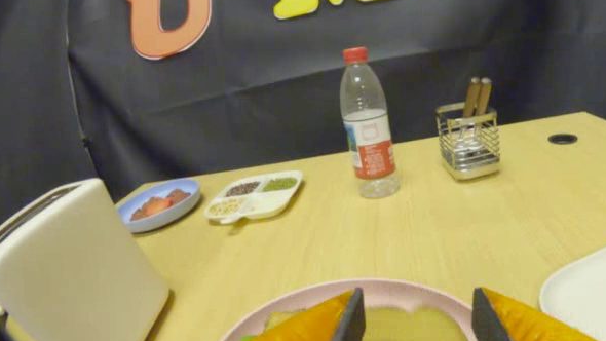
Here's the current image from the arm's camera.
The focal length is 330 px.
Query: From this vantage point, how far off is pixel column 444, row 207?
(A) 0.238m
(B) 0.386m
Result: B
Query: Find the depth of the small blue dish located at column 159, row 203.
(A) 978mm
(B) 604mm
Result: B
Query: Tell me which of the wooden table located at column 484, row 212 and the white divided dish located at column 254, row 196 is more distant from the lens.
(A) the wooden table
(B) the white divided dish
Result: B
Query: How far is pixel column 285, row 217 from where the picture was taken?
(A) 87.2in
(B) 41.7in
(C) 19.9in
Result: C
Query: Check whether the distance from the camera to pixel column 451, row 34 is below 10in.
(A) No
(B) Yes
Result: A
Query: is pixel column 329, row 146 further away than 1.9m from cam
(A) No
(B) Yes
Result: A
